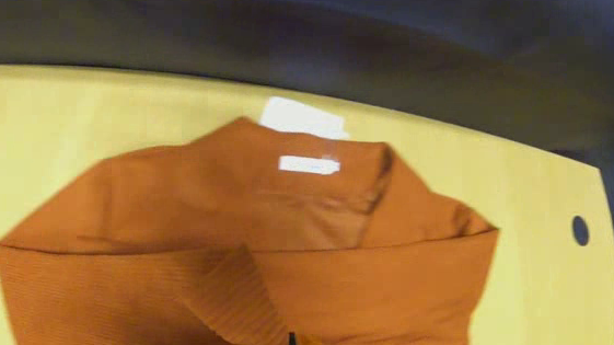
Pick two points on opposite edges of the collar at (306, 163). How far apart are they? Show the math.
Physical size ≈ 20.7 cm
Opposite edges: (190, 141), (388, 180)
Apparent size = √((388 - 190)² + (180 - 141)²) = 202 px
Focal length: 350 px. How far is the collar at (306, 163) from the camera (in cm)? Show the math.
Distance from the camera = focal length · physical size / apparent size = 350 · 20.7 / 202 = 35.9 cm
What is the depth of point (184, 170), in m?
0.31
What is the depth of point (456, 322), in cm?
31.5
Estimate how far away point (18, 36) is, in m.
0.24
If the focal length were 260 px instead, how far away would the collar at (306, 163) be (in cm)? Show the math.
Distance from the camera = focal length · physical size / apparent size = 260 · 20.7 / 202 = 26.6 cm
